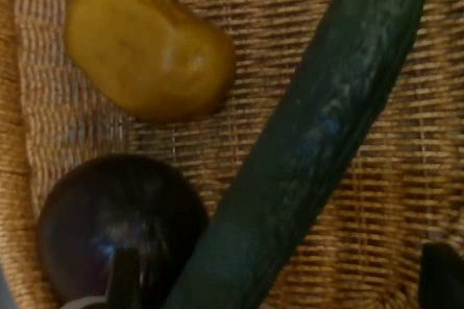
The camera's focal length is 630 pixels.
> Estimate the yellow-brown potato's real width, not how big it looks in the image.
2.2 in
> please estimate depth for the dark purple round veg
10.7 in
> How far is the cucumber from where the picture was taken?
9.8 in
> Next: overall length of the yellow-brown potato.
3.5 in
